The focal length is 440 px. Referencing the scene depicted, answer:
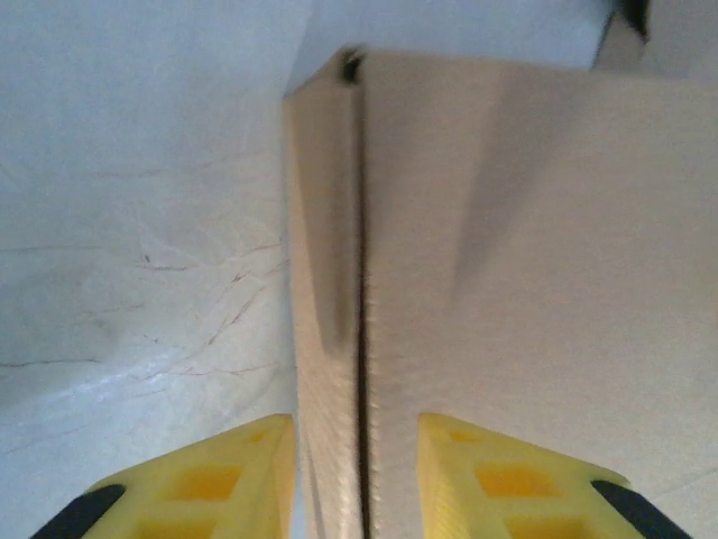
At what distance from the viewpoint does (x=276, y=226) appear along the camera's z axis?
12.4cm

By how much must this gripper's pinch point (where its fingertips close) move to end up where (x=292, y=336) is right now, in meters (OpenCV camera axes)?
(-0.020, -0.015, 0.047)

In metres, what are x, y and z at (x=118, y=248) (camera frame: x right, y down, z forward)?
(-0.052, -0.005, 0.097)

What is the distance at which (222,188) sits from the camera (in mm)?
110

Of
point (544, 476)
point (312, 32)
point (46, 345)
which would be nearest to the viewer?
point (544, 476)

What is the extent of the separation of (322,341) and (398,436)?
32 millimetres

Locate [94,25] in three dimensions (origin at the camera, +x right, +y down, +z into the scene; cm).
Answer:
(-4.9, -4.7, 8.3)

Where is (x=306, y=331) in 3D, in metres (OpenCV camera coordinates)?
(-0.013, 0.017, 0.124)

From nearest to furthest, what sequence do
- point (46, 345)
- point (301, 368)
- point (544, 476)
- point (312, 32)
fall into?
point (544, 476), point (46, 345), point (312, 32), point (301, 368)

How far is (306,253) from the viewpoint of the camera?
0.114 m

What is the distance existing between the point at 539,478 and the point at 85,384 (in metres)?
0.096

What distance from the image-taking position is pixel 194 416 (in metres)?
0.123

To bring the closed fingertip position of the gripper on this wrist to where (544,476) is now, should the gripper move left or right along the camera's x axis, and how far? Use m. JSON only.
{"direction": "right", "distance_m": 0.028}

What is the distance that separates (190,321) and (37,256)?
0.038 meters

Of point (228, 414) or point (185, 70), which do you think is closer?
point (185, 70)

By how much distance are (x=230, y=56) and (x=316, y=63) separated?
0.025 meters

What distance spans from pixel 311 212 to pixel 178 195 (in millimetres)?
31

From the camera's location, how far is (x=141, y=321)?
105mm

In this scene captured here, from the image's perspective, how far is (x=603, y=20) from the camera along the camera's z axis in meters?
0.226

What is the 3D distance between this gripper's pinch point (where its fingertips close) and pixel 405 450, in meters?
0.029

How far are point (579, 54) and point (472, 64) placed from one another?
0.159 metres

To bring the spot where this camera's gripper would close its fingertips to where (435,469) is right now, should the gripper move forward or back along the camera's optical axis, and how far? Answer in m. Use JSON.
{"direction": "back", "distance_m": 0.018}

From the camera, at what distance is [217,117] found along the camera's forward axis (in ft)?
0.342

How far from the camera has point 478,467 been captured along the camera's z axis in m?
0.069

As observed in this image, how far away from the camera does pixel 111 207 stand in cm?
9.4

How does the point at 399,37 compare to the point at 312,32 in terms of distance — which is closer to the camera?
the point at 312,32

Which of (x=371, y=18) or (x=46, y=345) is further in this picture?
(x=371, y=18)
